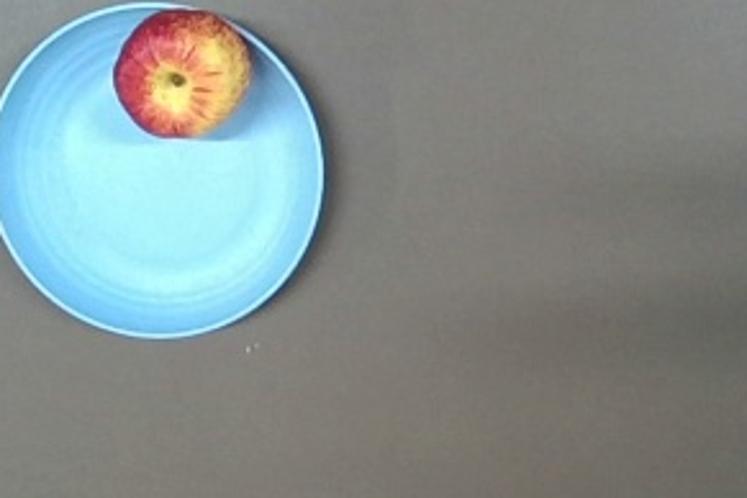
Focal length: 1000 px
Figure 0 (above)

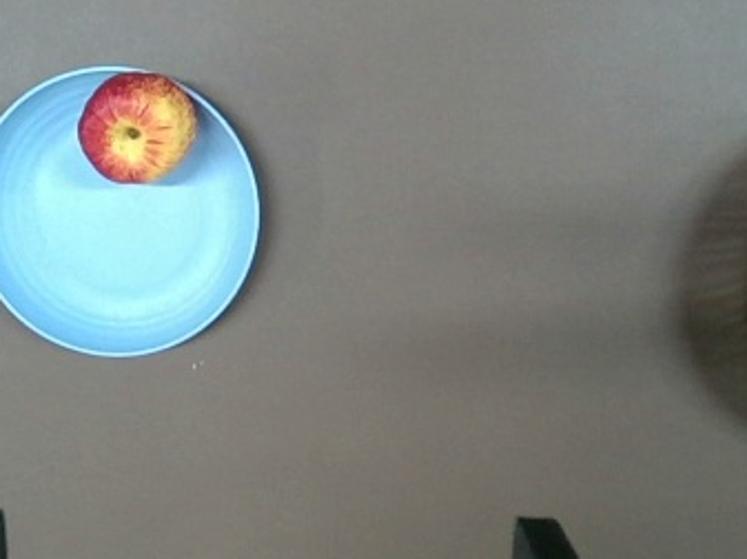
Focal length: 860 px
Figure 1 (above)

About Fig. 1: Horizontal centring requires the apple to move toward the right.
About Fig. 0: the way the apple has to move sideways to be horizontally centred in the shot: right.
